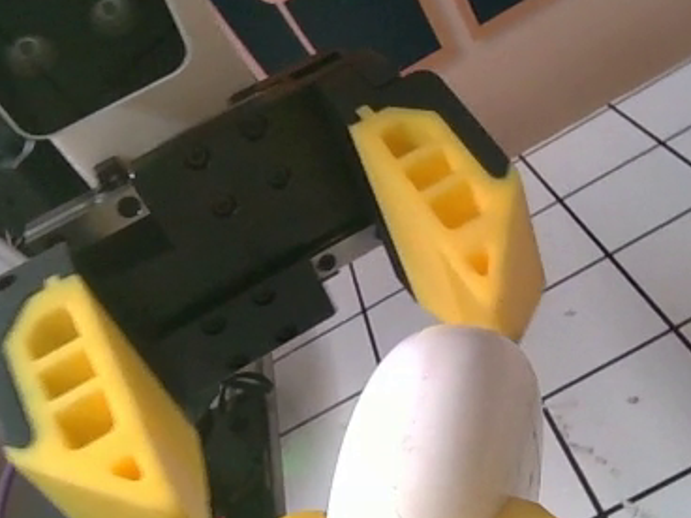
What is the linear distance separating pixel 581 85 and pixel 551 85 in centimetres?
3.3

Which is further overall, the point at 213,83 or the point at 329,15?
the point at 329,15

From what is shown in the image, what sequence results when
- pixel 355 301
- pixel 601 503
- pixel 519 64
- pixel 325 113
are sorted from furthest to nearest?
pixel 519 64 > pixel 355 301 > pixel 601 503 > pixel 325 113

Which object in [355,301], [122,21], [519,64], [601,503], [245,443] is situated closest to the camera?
[122,21]

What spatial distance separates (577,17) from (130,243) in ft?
2.212

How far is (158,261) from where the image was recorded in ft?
0.640

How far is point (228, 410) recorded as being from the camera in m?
0.641

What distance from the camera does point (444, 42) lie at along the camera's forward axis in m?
0.750

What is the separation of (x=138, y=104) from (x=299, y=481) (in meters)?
0.415

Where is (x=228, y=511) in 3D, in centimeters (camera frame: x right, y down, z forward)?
(-8.5, 18.5, 54.2)

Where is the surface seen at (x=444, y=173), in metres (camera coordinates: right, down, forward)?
(0.023, -0.019, 0.169)

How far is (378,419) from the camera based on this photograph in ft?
0.294

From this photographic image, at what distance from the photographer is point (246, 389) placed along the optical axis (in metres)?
0.653

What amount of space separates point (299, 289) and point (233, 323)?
20 mm

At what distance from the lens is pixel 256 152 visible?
19.2cm

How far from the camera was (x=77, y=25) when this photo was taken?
0.150 meters

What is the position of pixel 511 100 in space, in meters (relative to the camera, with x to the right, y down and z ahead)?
(0.176, -0.167, 0.781)

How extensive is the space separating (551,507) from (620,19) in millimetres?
540

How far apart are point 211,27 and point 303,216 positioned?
0.174 feet

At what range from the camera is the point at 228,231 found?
19.8cm

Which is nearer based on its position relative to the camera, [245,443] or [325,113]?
[325,113]

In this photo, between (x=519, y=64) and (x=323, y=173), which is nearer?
(x=323, y=173)

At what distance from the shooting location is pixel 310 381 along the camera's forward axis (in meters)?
0.635
